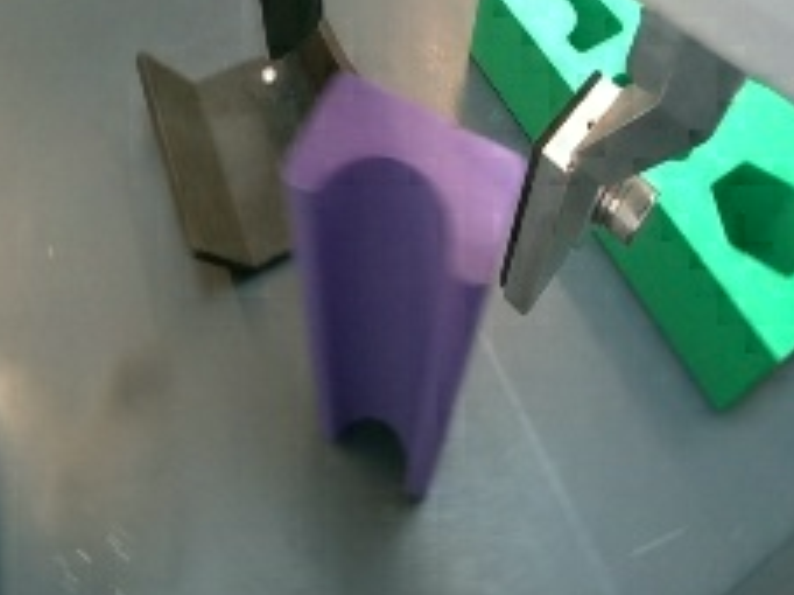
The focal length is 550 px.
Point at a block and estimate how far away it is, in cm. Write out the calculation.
Pixel: (400, 218)
Opposite edges: (296, 257), (476, 314)
Span in pixels = sqrt((476 - 296)^2 + (314 - 257)^2) = 189 px
Physical span ≈ 5.6 cm
Depth = focal length * physical span / span in pixels = 550 * 5.6 / 189 = 16.3 cm
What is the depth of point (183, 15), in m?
0.40
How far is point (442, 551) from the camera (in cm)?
24.7
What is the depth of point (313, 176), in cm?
14.6
